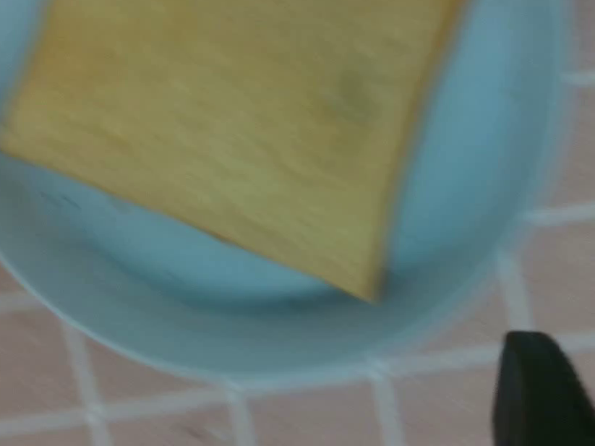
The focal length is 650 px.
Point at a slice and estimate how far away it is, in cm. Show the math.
Position in the image: (218, 97)
Endpoints: (51, 4), (416, 120)
Apparent span = sqrt((416 - 51)^2 + (120 - 4)^2) = 383 px
Physical span: about 11.5 cm
Depth = focal length * physical span / apparent span = 650 * 11.5 / 383 = 19.5 cm
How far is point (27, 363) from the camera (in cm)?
21.8
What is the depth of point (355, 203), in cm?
18.8
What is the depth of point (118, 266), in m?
0.209
